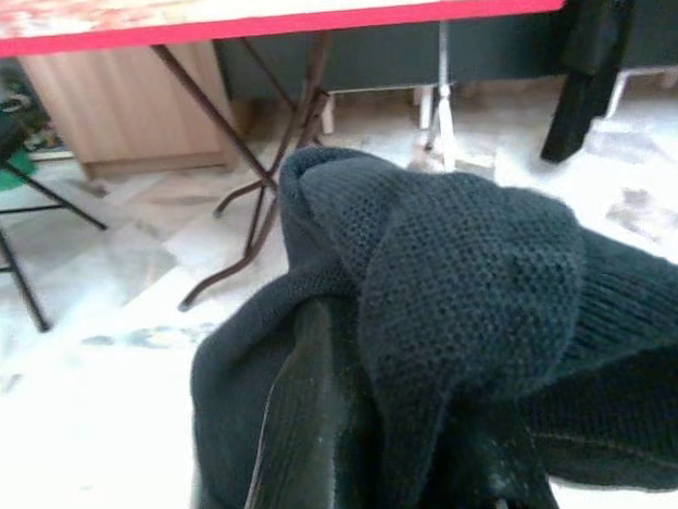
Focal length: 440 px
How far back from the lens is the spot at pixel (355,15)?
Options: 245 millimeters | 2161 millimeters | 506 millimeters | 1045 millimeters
506 millimeters

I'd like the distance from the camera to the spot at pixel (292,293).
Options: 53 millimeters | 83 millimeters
83 millimeters

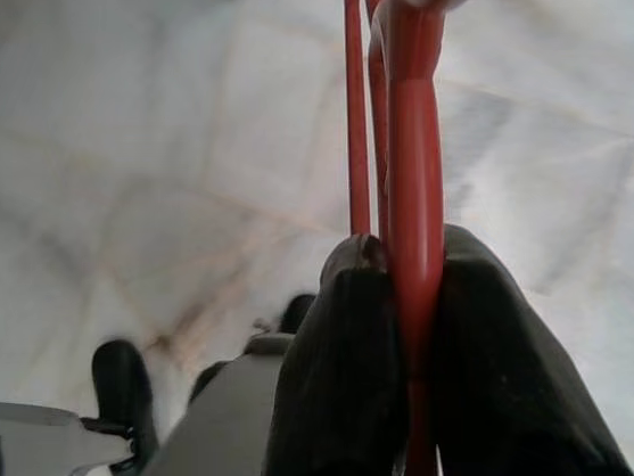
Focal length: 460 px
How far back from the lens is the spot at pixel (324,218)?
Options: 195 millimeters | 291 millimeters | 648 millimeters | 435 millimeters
648 millimeters

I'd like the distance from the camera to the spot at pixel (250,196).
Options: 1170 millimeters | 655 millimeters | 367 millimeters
655 millimeters

